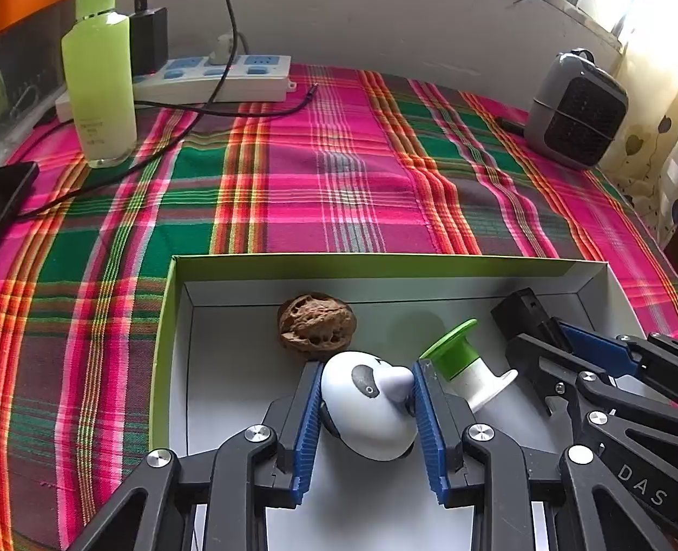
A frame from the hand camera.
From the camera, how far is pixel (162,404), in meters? 0.090 meters
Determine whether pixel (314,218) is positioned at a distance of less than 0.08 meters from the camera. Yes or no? no
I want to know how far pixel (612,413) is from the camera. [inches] 3.3 inches
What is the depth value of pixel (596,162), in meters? 0.297 meters
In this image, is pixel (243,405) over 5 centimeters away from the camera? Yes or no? yes
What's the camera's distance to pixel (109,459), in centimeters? 9.5 centimeters
